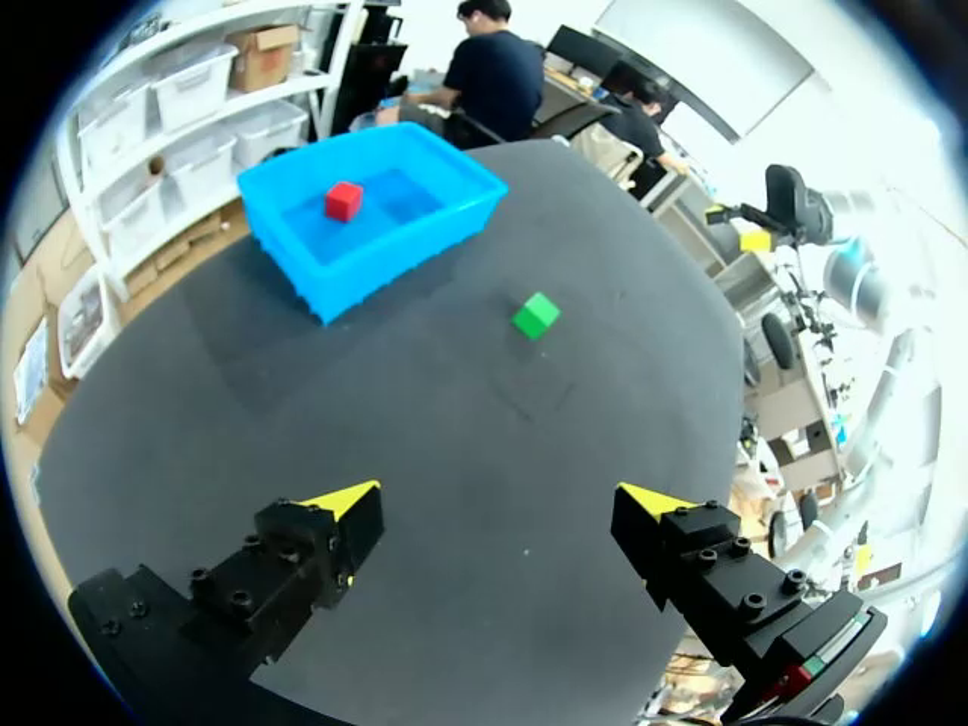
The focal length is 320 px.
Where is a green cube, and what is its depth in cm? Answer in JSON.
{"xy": [539, 310], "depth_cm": 29.9}
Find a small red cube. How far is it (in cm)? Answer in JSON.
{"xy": [344, 200], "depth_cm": 25.4}
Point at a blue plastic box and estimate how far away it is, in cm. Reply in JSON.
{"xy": [431, 197], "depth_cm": 34.5}
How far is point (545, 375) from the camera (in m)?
0.307
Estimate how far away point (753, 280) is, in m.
2.006
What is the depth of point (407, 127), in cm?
29.0
